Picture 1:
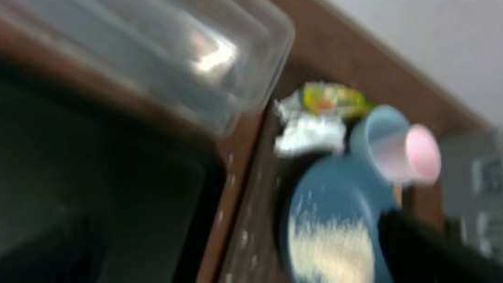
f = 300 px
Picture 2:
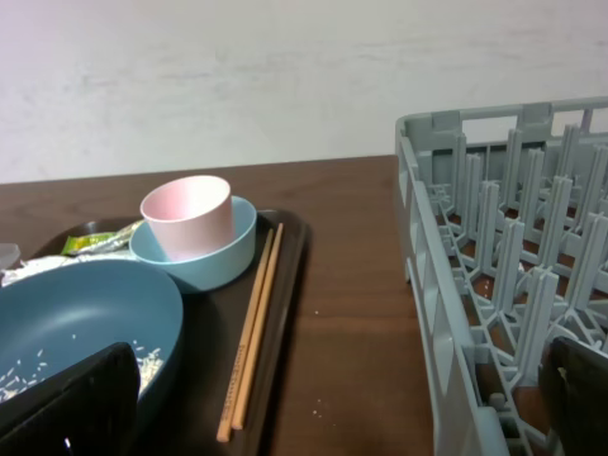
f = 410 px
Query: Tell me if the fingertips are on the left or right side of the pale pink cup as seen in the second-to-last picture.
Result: Left
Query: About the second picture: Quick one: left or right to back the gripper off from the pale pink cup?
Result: Right
